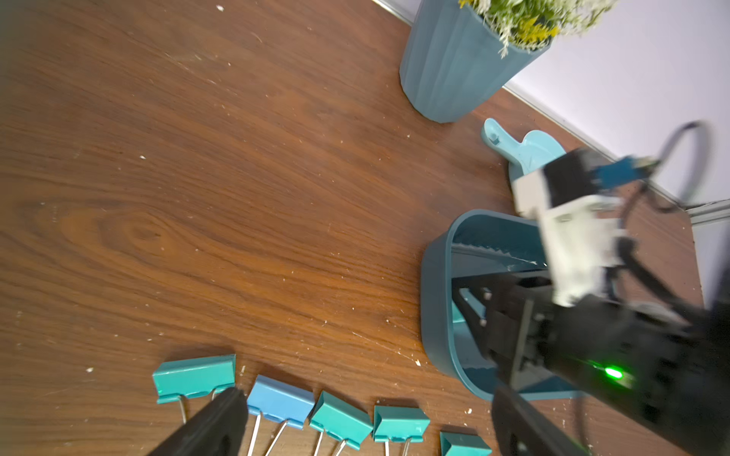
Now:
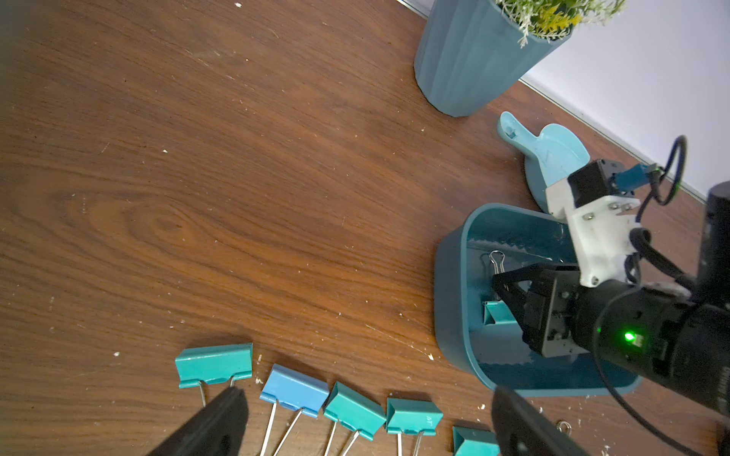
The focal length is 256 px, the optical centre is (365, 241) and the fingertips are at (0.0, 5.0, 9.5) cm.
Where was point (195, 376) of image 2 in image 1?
[175, 390]
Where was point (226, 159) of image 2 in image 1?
[208, 165]
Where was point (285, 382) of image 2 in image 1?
[269, 393]
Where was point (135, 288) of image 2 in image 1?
[110, 300]
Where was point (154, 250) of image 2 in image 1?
[131, 260]
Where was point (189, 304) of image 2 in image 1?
[168, 316]
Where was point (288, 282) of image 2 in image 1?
[273, 291]
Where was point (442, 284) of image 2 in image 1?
[428, 290]
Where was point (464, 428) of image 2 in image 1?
[451, 433]
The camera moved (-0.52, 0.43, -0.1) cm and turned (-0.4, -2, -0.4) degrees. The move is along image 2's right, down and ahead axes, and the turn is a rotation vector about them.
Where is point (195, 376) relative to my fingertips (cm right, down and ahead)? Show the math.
In image 1: (175, 390)
Lens distortion: small
With the camera's turn undone = (175, 390) rotated by (0.4, 2, 0.4) degrees = (188, 383)
Parallax in x = 188 − 195 = -7 px, too small to triangulate
Depth ≈ 19.8 cm
Right of the camera ≈ -13.1 cm
Down from the camera ≈ 9.8 cm
Offset = (right, down, depth) − fingertips = (-13.1, 9.8, 19.8) − (0.0, 5.0, 9.5) = (-13.1, 4.8, 10.3) cm
Between the fingers? no
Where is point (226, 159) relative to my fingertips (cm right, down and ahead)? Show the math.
In image 1: (208, 165)
Lens distortion: small
With the camera's turn undone = (208, 165) rotated by (0.4, 2, 0.4) degrees = (220, 164)
Parallax in x = 220 − 226 = -6 px, too small to triangulate
Depth ≈ 24.5 cm
Right of the camera ≈ -13.2 cm
Down from the camera ≈ -7.4 cm
Offset = (right, down, depth) − fingertips = (-13.2, -7.4, 24.5) − (0.0, 5.0, 9.5) = (-13.2, -12.4, 15.0) cm
Between the fingers? no
